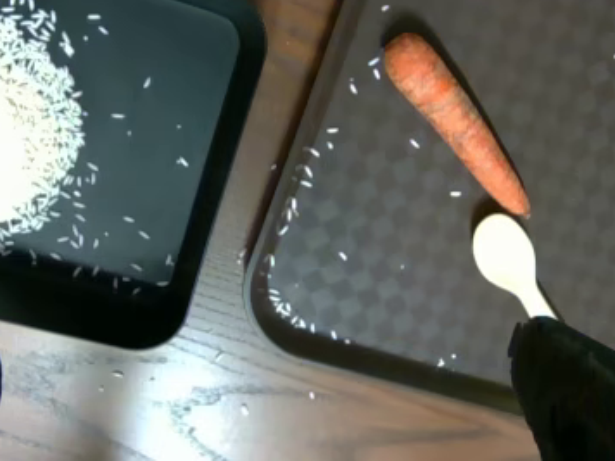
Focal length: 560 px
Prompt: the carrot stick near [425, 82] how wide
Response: 0.023 m

